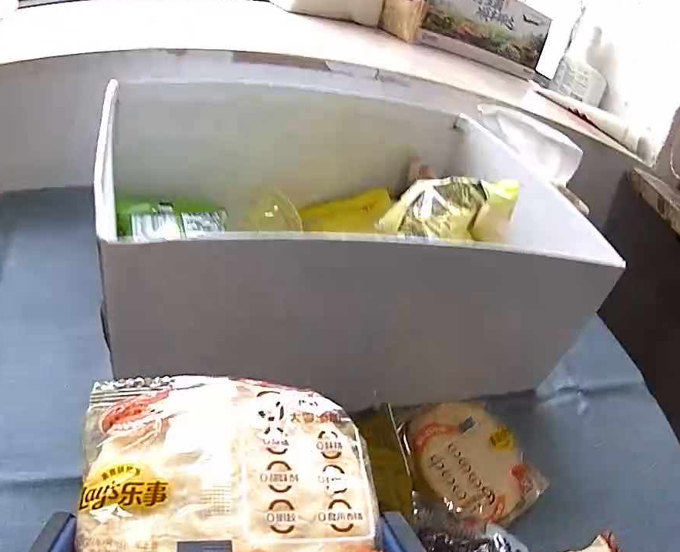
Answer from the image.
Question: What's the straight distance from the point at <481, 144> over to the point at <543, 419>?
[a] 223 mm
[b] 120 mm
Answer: a

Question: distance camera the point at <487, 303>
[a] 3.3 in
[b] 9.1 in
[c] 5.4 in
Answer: b

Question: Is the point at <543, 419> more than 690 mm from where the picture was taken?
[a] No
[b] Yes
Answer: a

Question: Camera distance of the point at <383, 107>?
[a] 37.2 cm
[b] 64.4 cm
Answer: a

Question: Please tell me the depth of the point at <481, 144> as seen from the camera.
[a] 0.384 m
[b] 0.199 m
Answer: a

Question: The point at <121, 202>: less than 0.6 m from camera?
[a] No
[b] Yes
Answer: b

